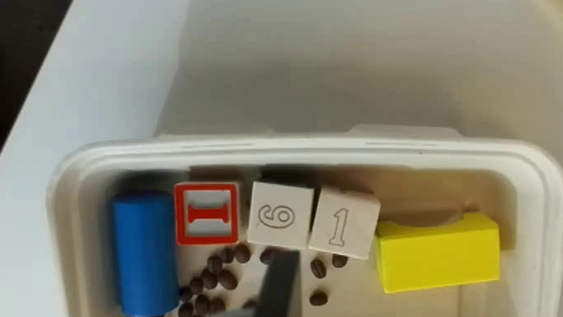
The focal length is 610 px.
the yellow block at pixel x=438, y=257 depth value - 29 centimetres.
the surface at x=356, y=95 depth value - 32 centimetres.
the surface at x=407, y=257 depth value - 29 centimetres.
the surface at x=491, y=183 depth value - 31 centimetres.
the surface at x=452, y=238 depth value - 29 centimetres.
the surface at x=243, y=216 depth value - 31 centimetres.
